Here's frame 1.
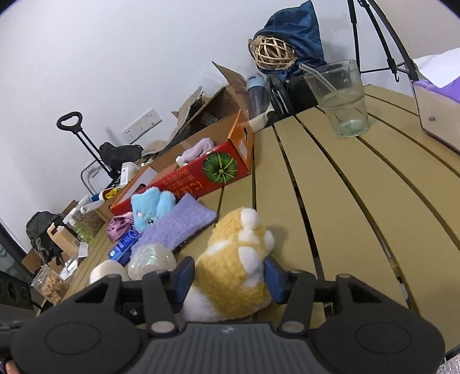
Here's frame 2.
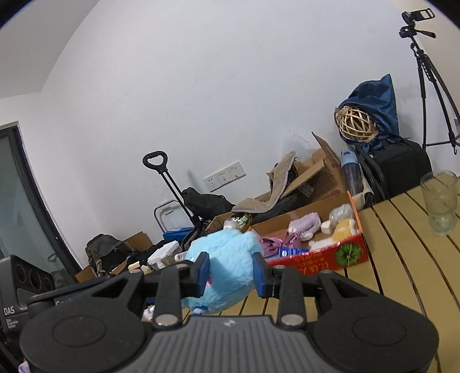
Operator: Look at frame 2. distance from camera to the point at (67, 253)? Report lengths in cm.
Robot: About 150.1cm
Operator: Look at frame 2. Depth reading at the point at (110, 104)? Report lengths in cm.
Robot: About 127.7cm
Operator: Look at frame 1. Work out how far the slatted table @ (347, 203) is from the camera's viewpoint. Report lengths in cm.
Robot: About 20.0cm
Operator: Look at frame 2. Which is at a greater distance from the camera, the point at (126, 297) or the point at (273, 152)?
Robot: The point at (273, 152)
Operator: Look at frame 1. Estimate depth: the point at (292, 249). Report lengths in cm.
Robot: About 19.4cm
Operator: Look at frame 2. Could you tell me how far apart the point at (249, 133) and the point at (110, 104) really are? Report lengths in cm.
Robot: About 108.1cm
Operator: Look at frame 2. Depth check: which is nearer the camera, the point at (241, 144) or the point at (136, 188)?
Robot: The point at (241, 144)
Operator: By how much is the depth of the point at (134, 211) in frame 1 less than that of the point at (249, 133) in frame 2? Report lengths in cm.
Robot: 75.3cm
